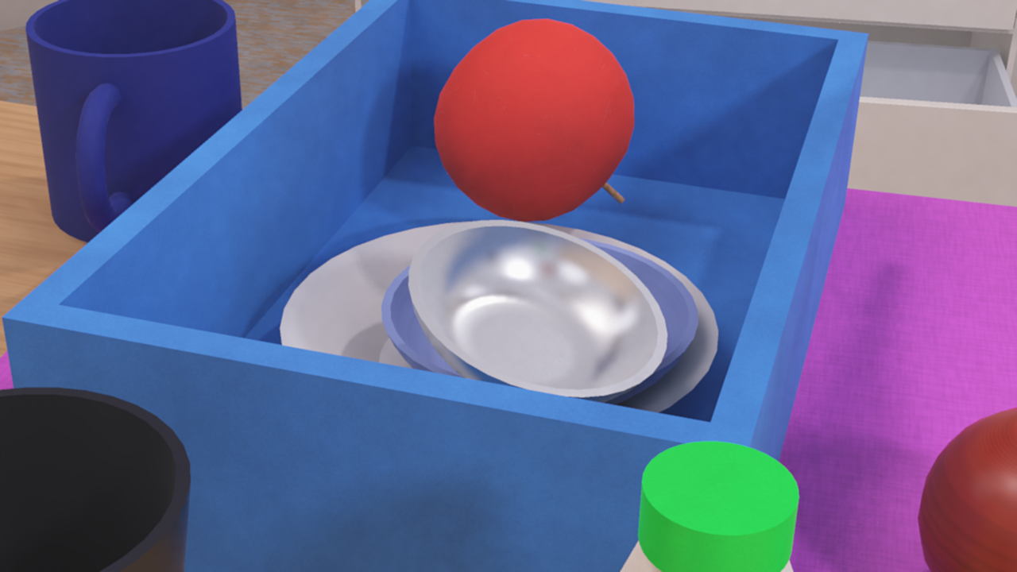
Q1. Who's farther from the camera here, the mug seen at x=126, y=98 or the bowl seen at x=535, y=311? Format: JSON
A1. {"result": "mug"}

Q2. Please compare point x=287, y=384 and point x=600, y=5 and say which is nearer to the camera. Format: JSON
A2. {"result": "point x=287, y=384"}

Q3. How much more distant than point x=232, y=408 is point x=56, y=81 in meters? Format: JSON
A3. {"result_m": 0.175}

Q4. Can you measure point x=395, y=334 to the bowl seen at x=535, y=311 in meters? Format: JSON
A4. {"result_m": 0.046}

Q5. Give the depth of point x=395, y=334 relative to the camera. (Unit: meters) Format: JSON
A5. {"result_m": 0.495}

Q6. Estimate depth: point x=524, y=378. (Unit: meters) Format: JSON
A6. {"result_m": 0.462}

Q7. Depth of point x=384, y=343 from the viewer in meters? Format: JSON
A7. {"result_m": 0.537}

